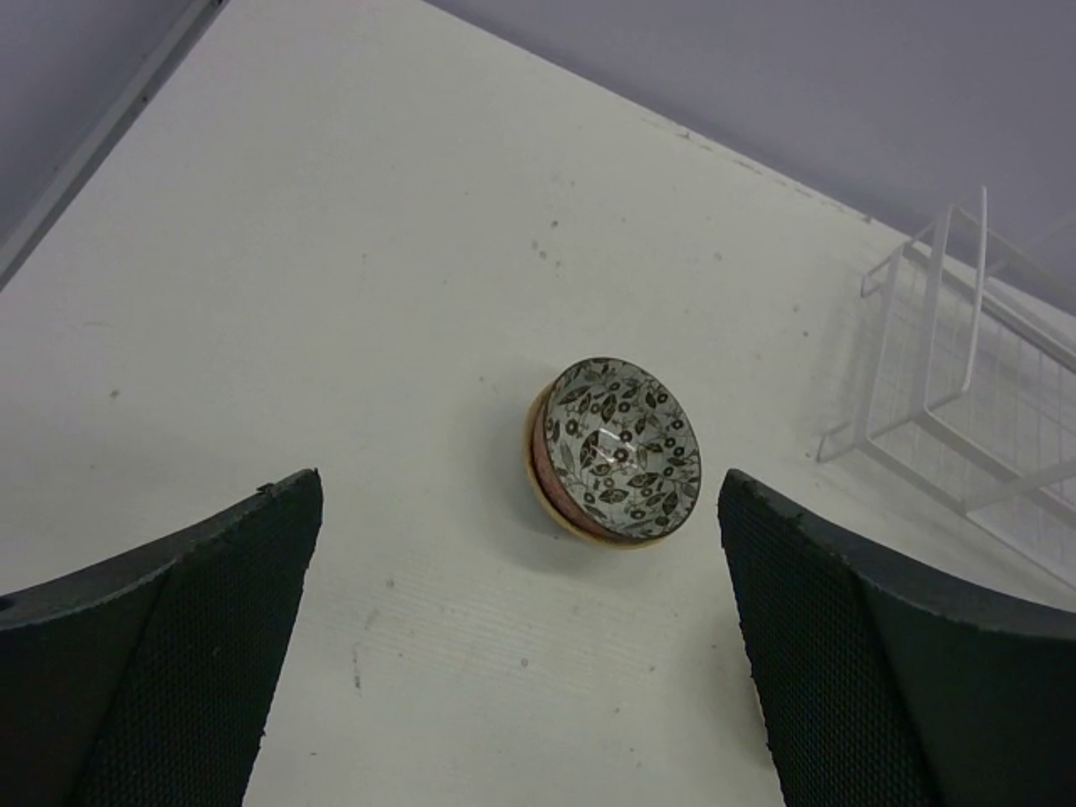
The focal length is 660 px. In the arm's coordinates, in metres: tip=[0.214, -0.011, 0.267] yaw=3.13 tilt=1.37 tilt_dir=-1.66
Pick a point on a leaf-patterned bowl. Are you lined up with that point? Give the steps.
Leaf-patterned bowl: pixel (614, 466)
Where the gripper would land if lowered straight down: (369, 669)
Error right in the image ≈ 0.142 m
Error up in the image ≈ 0.133 m
Image right, in the arm's axes = (cos(yaw), sin(yaw)) = (cos(3.13), sin(3.13)) = (-1.000, 0.012)
Image up, in the arm's axes = (-sin(yaw), cos(yaw)) = (-0.012, -1.000)
Move = error right × image right + error up × image up = 0.142 × (-1.000, 0.012) + 0.133 × (-0.012, -1.000) = (-0.144, -0.131) m
Target = tip + move = (0.214, -0.011) + (-0.144, -0.131) = (0.070, -0.142) m
Length of the move = √((-0.144)² + (-0.131)²) = 0.195 m
Lined up (within 0.02 m)? 0.195 ≥ 0.02, so no
